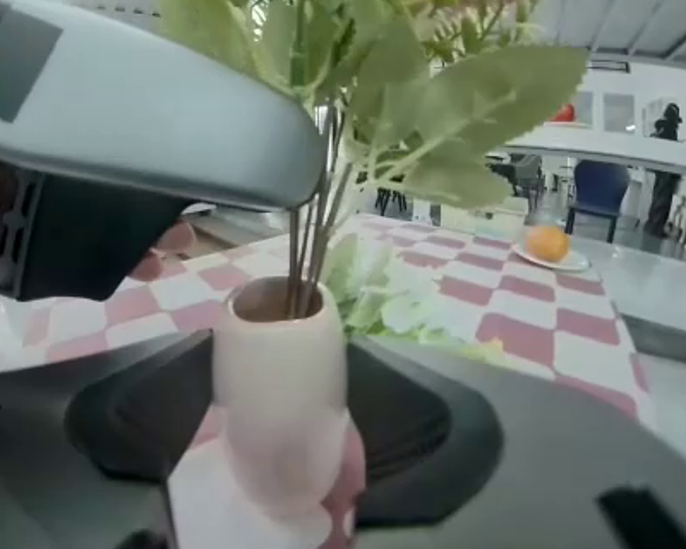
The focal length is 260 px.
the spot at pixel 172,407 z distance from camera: 68 millimetres
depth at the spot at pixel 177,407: 71 millimetres
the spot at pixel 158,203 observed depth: 67 millimetres
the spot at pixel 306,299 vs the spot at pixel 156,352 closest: the spot at pixel 156,352
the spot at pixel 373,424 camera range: 88 millimetres
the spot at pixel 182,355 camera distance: 71 millimetres
